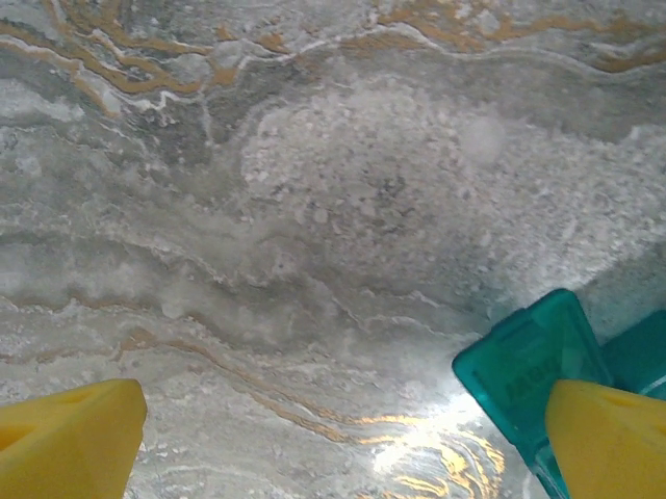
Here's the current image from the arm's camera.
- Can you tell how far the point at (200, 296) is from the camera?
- 11.7 centimetres.
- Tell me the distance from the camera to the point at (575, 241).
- 11.2 centimetres.
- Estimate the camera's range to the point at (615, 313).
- 11.5 centimetres.
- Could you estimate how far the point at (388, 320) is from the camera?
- 11.7 centimetres.
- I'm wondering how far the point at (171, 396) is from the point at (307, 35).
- 11.0 centimetres.
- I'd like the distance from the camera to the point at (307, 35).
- 10.4 centimetres.
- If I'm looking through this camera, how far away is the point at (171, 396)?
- 12.3 centimetres.
